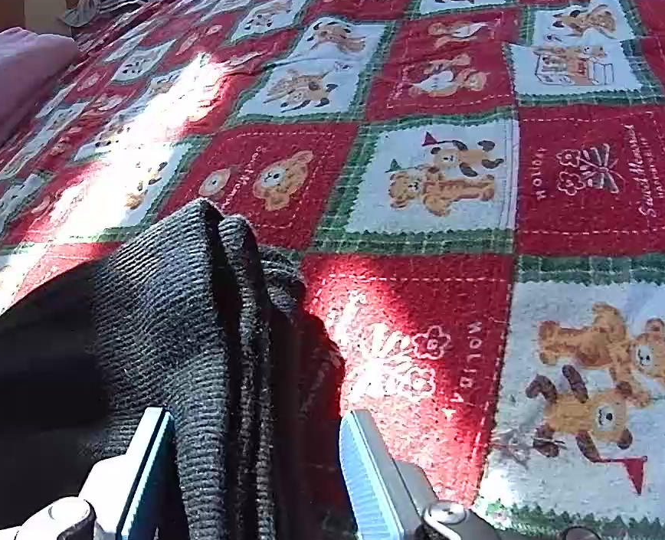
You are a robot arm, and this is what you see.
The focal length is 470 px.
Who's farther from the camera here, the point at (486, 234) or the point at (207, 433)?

Farther: the point at (486, 234)

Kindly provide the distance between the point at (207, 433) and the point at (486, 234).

My estimate is 123 millimeters.

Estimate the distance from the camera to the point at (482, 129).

Estimated at 215 millimeters.

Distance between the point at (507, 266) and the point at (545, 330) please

Straight line: 29 millimeters.

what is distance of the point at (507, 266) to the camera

Around 160 millimeters.

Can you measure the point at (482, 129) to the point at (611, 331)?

Just about 122 millimeters.

